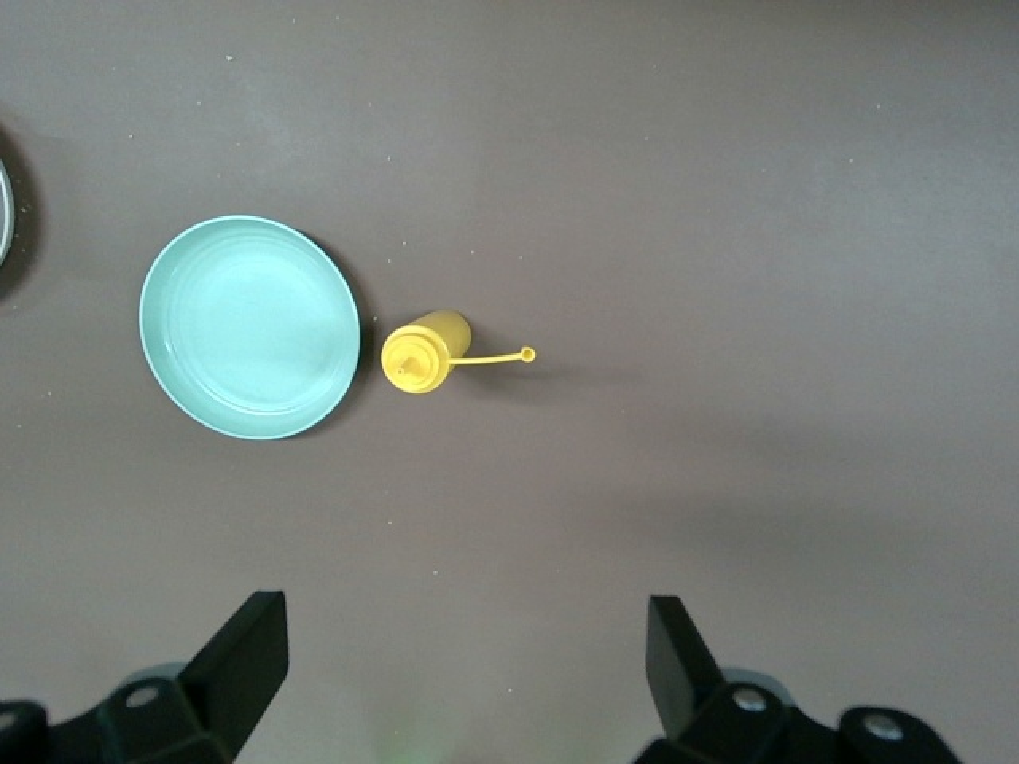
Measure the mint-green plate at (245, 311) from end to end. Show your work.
Real span ≈ 19.8 cm
Opposite edges: (249, 217), (249, 438)
Apparent span = 438 - 217 = 221 px
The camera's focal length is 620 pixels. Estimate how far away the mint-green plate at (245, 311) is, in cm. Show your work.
Depth = focal length · real span / apparent span = 620 · 19.8 / 221 = 55.5 cm
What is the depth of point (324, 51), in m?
0.51
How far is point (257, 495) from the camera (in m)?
0.60
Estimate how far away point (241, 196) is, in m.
0.54
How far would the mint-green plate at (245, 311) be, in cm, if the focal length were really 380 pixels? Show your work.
Depth = focal length · real span / apparent span = 380 · 19.8 / 221 = 34.0 cm
